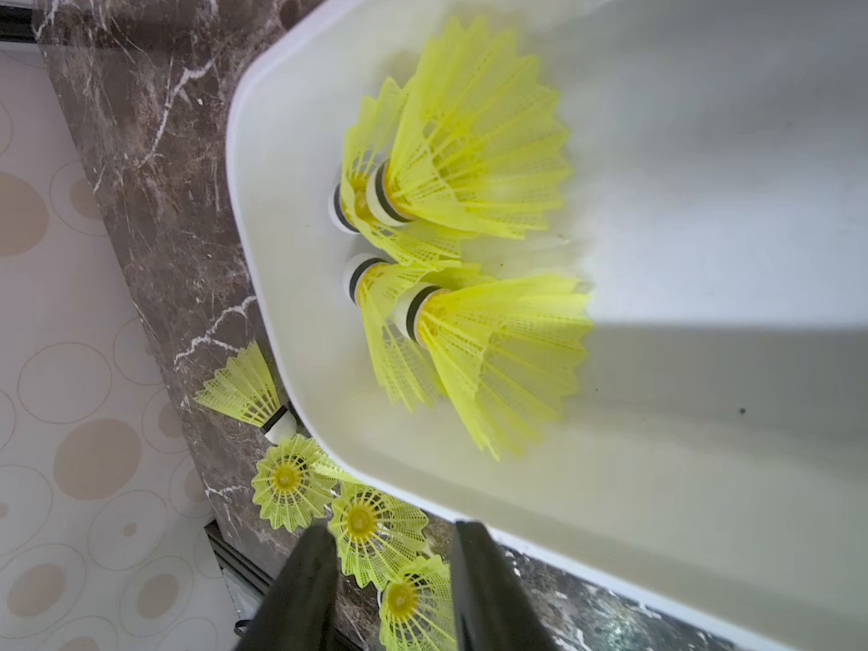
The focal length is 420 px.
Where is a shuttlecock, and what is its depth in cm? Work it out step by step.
Pixel: (240, 390)
Opposite edges: (222, 368), (282, 440)
Size in pixels = sqrt((282 - 222)^2 + (440 - 368)^2) = 94 px
True size: about 7.3 cm
Depth = focal length * true size / size in pixels = 420 * 7.3 / 94 = 32.6 cm
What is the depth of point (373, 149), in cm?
16.0
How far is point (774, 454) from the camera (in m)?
0.13
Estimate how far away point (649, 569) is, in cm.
11.3
